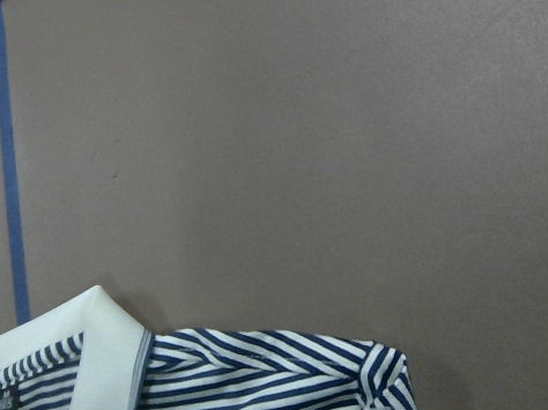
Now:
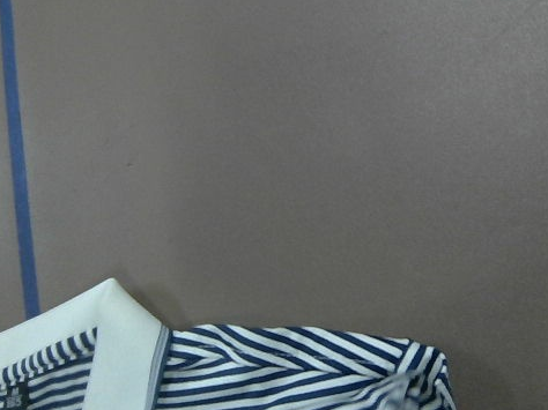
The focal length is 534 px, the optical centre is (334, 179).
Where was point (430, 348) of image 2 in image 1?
[392, 349]
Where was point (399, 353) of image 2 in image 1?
[363, 355]
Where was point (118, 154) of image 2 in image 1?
[104, 167]
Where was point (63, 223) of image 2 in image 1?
[52, 233]
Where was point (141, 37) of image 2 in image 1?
[127, 56]
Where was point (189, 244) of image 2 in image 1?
[170, 252]
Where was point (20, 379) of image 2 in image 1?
[11, 382]
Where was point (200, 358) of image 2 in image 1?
[180, 361]
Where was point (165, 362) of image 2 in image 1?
[148, 365]
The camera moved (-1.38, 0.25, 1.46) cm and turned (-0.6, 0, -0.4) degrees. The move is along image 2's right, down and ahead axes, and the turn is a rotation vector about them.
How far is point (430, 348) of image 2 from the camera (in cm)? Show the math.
In image 1: (392, 349)
Lens distortion: small
Corrected for the turn = (392, 349) rotated by (0.6, 0, 0.4) degrees = (391, 343)
Parallax in x = 391 − 430 = -39 px
Pixels from centre = 391 − 334 = 57 px
Depth = (focal length × move right − pixels from centre × move ahead) ÷ parallax = (534 × (-1.38) − 57 × 1.46) ÷ (-39) = (-736.92 − 83.22) ÷ (-39) = -820.14 ÷ (-39) = 21.0 cm
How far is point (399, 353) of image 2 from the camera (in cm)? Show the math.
In image 1: (363, 355)
Lens distortion: small
Corrected for the turn = (363, 355) rotated by (0.6, 0, 0.4) degrees = (362, 349)
Parallax in x = 362 − 399 = -37 px
Pixels from centre = 362 − 334 = 28 px
Depth = (focal length × move right − pixels from centre × move ahead) ÷ parallax = (534 × (-1.38) − 28 × 1.46) ÷ (-37) = (-736.92 − 40.88) ÷ (-37) = -777.8 ÷ (-37) = 21.0 cm
